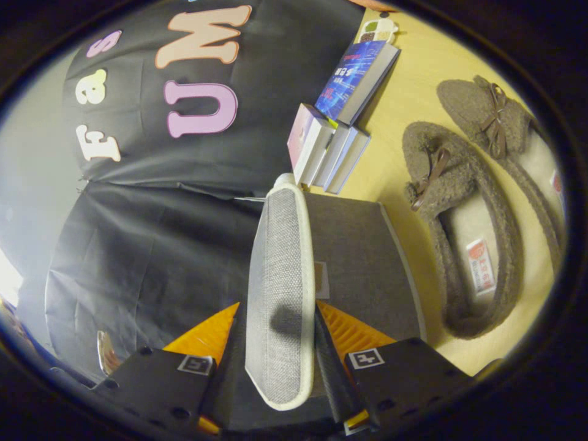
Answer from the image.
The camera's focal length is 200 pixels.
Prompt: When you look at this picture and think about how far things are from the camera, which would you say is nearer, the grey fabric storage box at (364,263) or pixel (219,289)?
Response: the grey fabric storage box at (364,263)

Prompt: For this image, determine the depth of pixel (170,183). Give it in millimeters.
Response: around 914 millimeters

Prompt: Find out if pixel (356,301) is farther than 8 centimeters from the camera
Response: yep

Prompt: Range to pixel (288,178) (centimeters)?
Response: around 65.4 centimeters

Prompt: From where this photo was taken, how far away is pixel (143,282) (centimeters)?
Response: around 59.8 centimeters

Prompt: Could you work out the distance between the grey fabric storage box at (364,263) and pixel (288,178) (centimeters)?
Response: around 51.0 centimeters

